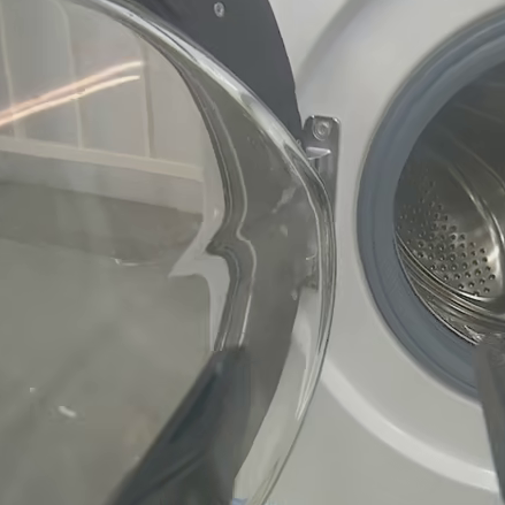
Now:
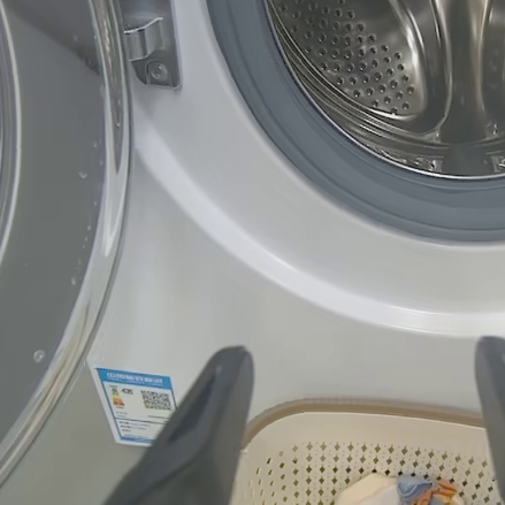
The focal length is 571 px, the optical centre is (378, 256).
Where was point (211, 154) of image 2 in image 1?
[340, 328]
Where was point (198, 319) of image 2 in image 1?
[308, 458]
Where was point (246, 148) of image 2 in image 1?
[368, 326]
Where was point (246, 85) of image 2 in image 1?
[375, 280]
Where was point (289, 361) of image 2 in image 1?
out of view
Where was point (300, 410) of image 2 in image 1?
out of view
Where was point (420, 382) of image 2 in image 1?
out of view
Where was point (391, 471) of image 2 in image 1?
out of view
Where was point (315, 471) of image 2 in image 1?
out of view
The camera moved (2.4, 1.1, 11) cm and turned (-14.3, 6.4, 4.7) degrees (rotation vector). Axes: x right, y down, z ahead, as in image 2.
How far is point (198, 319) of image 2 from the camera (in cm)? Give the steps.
In image 1: (308, 458)
Lens distortion: small
With the camera's turn undone = (308, 458) rotated by (14.3, -6.4, -4.7) degrees = (258, 317)
Shift in x = 258 − 198 = 60 px
Pixels from centre = 258 − 378 = -120 px
Depth = (focal length × move right − pixels from centre × move ahead) / shift = (571 × 2.4 − (-120) × 11) / 60 = (1370.4 − (-1320)) / 60 = 2690.4 / 60 = 44.8 cm
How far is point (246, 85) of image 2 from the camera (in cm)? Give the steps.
In image 1: (375, 280)
Lens distortion: small
With the camera's turn undone = (375, 280) rotated by (14.3, -6.4, -4.7) degrees = (306, 138)
Shift in x = 306 − 246 = 60 px
Pixels from centre = 306 − 378 = -72 px
Depth = (focal length × move right − pixels from centre × move ahead) / shift = (571 × 2.4 − (-72) × 11) / 60 = (1370.4 − (-792)) / 60 = 2162.4 / 60 = 36.0 cm
